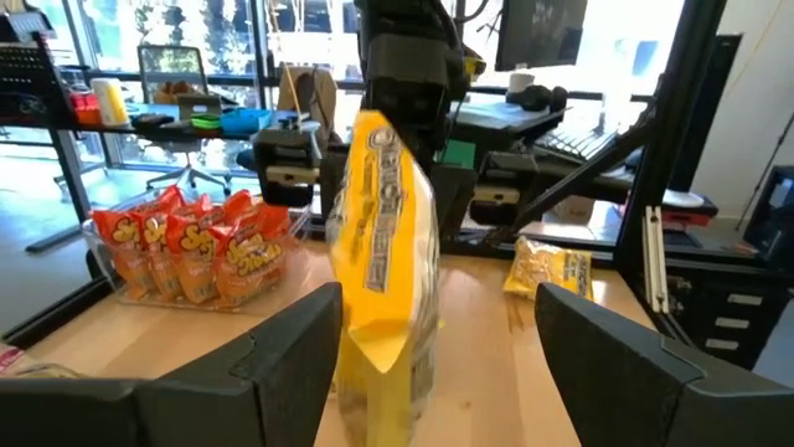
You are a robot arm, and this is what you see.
To put a marker next to the crinkly yellow Maruchan ramen packet at (381, 234) on the side nearest the red Maruchan packet at (249, 255), should it go on the right or left of the crinkly yellow Maruchan ramen packet at (381, 234) in the photo?
left

Reading the image from its right edge, does the crinkly yellow Maruchan ramen packet at (381, 234) come later than the red Maruchan packet at (249, 255)?
no

Is `depth(the red Maruchan packet at (249, 255)) - depth(the crinkly yellow Maruchan ramen packet at (381, 234))` negative or positive?
positive

